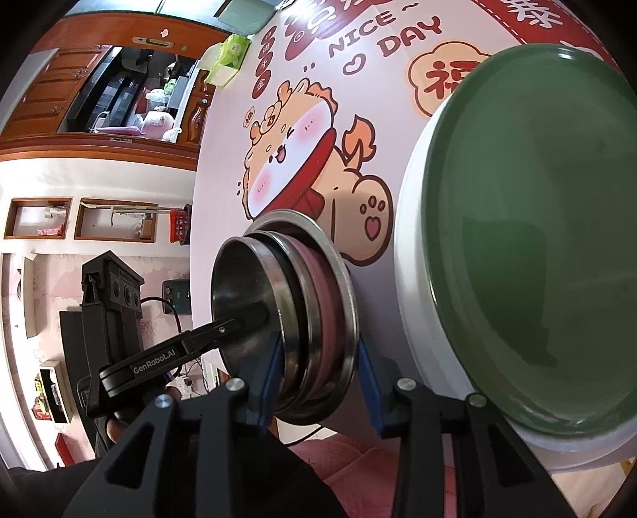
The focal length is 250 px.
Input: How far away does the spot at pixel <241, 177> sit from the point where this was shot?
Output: 320mm.
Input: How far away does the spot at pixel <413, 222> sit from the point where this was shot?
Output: 124mm.
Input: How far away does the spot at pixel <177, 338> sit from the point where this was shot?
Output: 132mm.
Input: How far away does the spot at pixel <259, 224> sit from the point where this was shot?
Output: 174mm.
